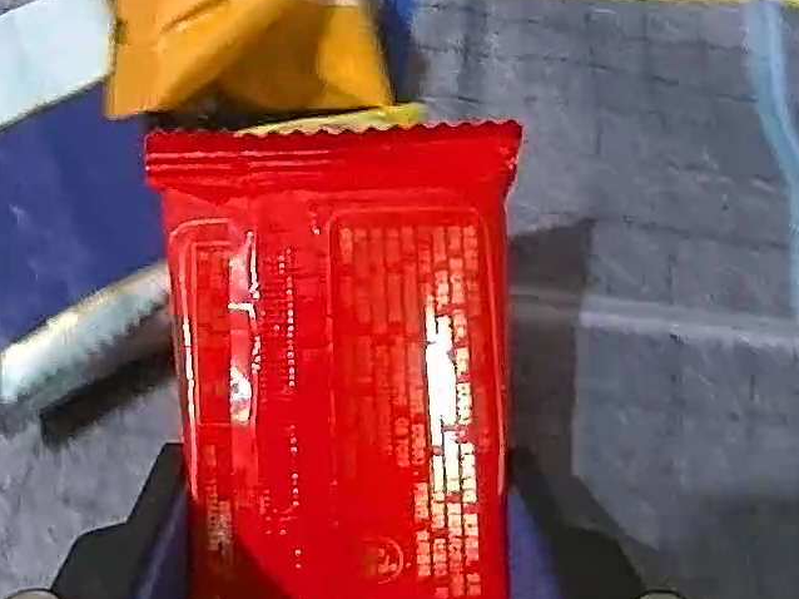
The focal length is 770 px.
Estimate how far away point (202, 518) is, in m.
0.100
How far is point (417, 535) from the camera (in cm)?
9.9
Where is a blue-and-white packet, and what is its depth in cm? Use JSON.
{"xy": [53, 208], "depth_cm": 15.3}
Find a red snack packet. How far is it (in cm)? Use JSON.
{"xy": [347, 396], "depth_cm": 10.5}
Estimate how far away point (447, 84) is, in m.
0.184
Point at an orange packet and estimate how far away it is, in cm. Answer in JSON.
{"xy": [253, 33], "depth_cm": 15.9}
